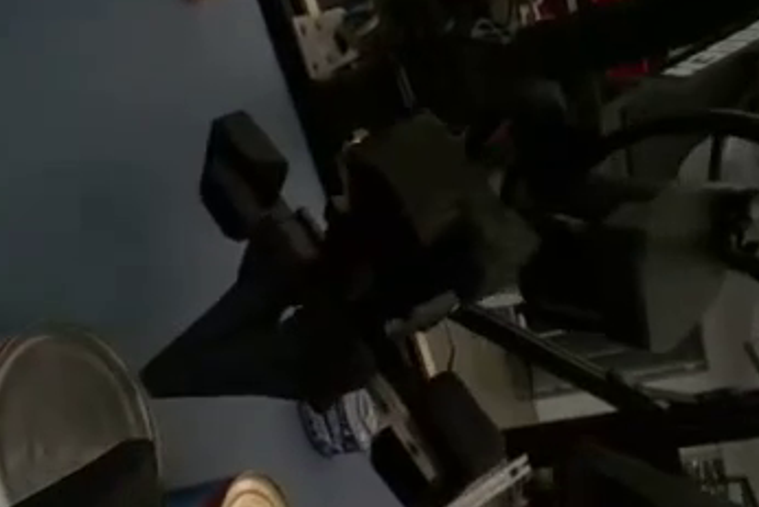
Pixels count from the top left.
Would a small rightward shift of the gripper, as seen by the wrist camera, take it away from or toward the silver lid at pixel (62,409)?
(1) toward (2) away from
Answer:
2
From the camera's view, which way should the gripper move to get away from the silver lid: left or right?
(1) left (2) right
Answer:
2
